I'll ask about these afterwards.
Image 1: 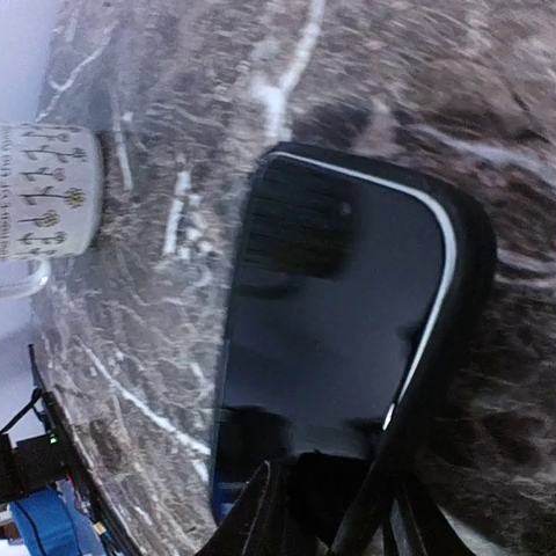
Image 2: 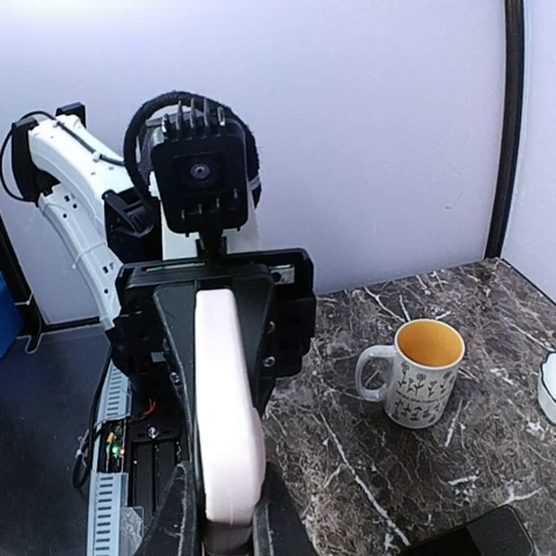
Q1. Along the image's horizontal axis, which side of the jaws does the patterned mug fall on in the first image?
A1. Left.

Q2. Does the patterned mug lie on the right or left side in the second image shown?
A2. Right.

